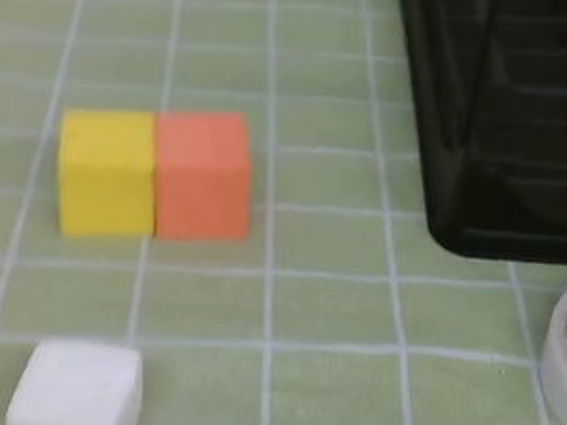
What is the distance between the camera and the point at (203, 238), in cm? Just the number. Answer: 47.5
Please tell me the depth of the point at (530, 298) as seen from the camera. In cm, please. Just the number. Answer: 46.1
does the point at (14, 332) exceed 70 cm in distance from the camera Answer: No.
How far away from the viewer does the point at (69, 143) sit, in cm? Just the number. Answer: 46.1
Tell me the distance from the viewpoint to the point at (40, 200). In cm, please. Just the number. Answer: 49.0
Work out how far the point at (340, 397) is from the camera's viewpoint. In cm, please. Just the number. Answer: 41.4
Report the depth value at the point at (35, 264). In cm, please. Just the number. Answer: 45.8
